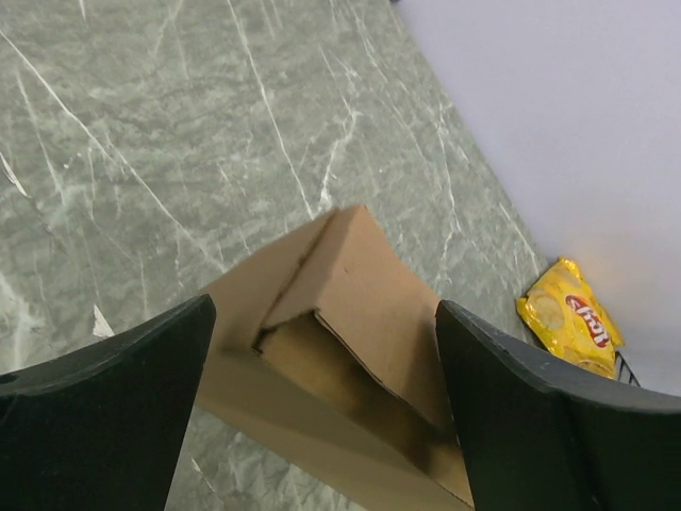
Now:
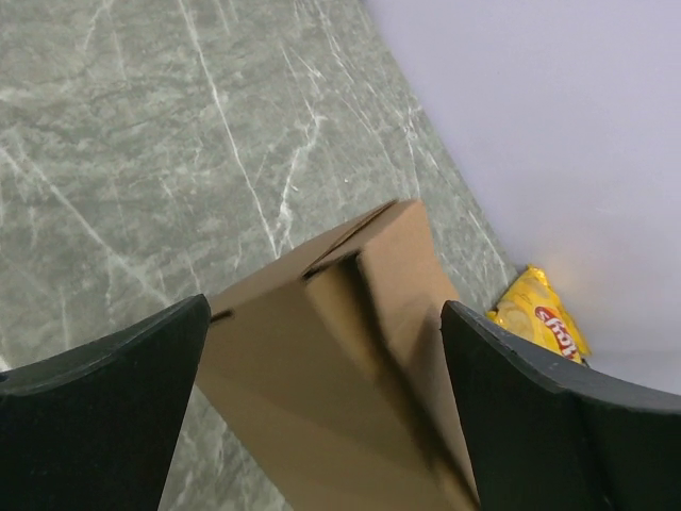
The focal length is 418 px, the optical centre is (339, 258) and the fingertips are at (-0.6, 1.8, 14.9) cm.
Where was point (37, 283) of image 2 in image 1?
[121, 248]
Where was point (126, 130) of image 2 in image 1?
[189, 122]
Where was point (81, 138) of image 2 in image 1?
[153, 129]
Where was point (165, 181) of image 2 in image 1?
[222, 167]
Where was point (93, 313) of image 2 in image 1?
[165, 275]
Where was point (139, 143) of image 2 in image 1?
[200, 133]
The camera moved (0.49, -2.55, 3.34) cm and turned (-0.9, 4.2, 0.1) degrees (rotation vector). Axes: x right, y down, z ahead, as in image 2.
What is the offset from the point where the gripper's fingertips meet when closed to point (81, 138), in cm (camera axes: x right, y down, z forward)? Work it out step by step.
In image 1: (153, 129)
Lens distortion: small
Corrected for the turn = (153, 129) rotated by (0.9, -4.2, -0.1) degrees = (114, 117)
Disparity in x = 114 - 81 = 33 px
Pixels from centre = 114 - 339 = -225 px
Depth = (focal length × move right - pixels from centre × move ahead) / disparity = (418 × 0.49 - (-225) × 3.34) / 33 = (204.82 - (-751.5)) / 33 = 956.32 / 33 = 29.0 cm
Right of the camera ≈ -18.1 cm
Down from the camera ≈ -8.4 cm
From the fingertips = (right, down, depth) - fingertips = (-18.1, -8.4, 29.0) - (-0.6, 1.8, 14.9) = (-17.5, -10.2, 14.1) cm
Between the fingers? no
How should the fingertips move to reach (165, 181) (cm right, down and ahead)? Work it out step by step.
In image 1: (222, 167)
Lens distortion: small
Corrected for the turn = (222, 167) rotated by (0.9, -4.2, -0.1) degrees = (188, 158)
Disparity in x = 188 - 165 = 23 px
Pixels from centre = 188 - 339 = -151 px
Depth = (focal length × move right - pixels from centre × move ahead) / disparity = (418 × 0.49 - (-151) × 3.34) / 23 = (204.82 - (-504.34)) / 23 = 709.16 / 23 = 30.8 cm
Right of the camera = (x - centre x) × depth / focal length = (165 - 339) × 30.8 / 418 = -12.8 cm
Down from the camera = (y - centre y) × depth / focal length = (181 - 258) × 30.8 / 418 = -5.7 cm
From the fingertips = (right, down, depth) - fingertips = (-12.8, -5.7, 30.8) - (-0.6, 1.8, 14.9) = (-12.2, -7.5, 15.9) cm
Between the fingers? no
